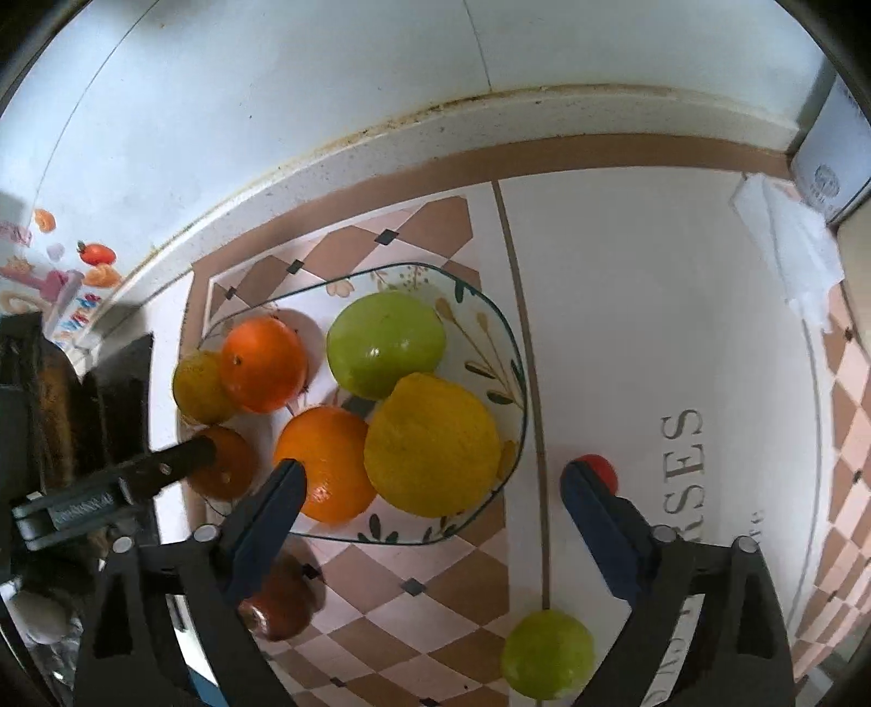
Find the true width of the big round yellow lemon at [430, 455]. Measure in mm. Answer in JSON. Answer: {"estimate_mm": 58}
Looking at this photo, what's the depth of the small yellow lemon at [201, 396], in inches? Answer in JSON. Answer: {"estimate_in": 7.4}
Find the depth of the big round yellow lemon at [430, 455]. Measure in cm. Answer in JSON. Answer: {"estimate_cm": 12.9}
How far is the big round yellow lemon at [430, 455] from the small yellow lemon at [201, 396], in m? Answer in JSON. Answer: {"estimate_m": 0.169}
